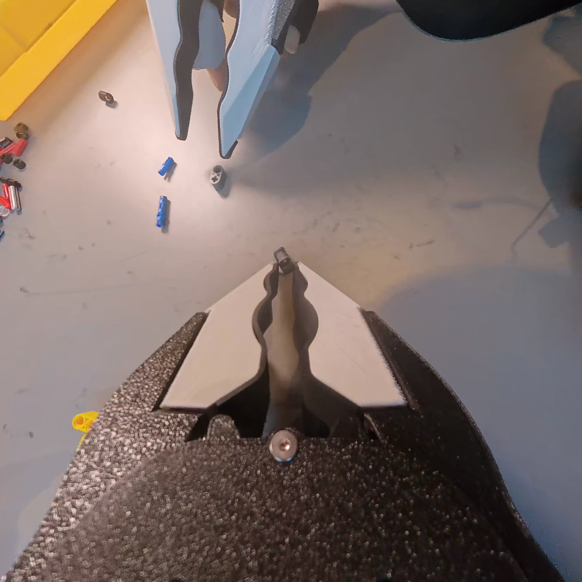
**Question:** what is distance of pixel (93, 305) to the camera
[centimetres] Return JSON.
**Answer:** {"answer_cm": 16.7}

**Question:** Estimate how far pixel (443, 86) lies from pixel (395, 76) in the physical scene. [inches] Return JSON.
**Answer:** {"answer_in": 1.4}

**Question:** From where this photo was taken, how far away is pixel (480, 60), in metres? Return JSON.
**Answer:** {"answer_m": 0.176}

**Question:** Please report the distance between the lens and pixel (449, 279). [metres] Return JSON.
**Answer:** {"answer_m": 0.142}

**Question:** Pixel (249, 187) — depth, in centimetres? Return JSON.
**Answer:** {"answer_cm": 17.5}

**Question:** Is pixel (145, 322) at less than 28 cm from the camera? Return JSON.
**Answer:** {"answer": true}

